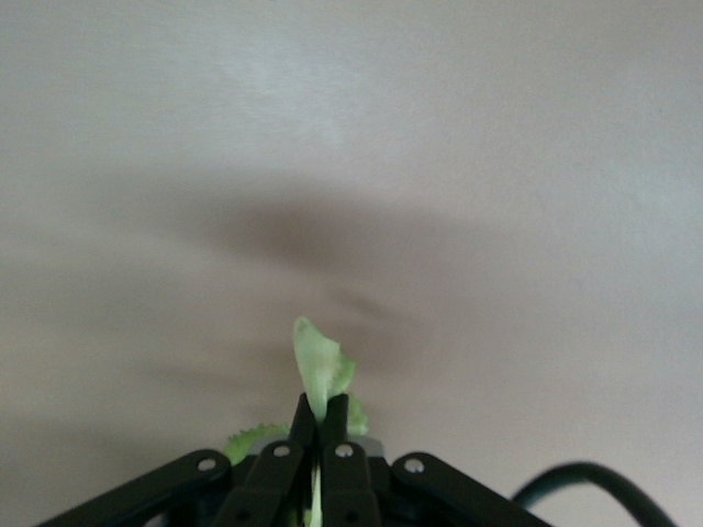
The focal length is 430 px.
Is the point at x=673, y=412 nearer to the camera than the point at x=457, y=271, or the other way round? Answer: The point at x=457, y=271.
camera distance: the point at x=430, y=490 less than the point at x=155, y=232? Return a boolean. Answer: True
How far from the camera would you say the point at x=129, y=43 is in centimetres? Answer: 20.0 cm.
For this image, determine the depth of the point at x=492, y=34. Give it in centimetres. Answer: 21.7 cm.
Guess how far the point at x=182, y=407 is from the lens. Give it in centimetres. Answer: 25.0 cm.
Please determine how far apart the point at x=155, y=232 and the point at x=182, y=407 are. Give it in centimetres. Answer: 10.6 cm.
